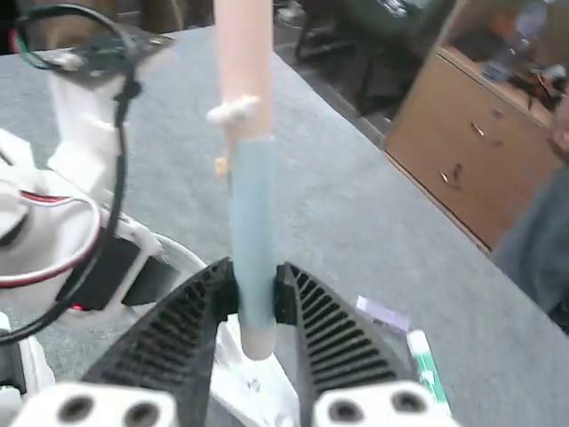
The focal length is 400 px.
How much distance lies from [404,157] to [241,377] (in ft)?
4.066

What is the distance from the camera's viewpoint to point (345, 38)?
1971 millimetres

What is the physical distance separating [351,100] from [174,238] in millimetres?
1517

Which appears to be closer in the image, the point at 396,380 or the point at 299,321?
the point at 396,380

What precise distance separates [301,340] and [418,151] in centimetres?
139.9

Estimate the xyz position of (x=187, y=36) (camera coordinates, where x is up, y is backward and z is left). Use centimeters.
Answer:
(29.5, -69.3, 15.7)

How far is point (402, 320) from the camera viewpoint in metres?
0.436

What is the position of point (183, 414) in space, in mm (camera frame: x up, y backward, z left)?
(-40, -78, 18)

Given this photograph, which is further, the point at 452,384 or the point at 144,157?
the point at 144,157

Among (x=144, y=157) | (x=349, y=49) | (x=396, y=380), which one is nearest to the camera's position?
(x=396, y=380)

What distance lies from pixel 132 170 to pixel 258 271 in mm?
412

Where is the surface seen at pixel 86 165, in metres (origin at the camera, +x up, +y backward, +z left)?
(0.018, -0.165, 0.078)

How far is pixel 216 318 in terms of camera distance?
0.110 meters

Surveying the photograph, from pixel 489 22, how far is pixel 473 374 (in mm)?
1160

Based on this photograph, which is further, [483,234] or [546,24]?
[483,234]

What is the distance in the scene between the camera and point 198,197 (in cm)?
48.6

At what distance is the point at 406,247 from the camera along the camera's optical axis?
19.65 inches

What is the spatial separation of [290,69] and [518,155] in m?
0.790

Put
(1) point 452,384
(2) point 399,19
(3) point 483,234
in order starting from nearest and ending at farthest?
(1) point 452,384 → (3) point 483,234 → (2) point 399,19

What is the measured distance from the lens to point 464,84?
1178 millimetres

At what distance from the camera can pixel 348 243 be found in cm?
48.7

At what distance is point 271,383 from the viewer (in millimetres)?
360

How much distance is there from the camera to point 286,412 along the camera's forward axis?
1.147ft
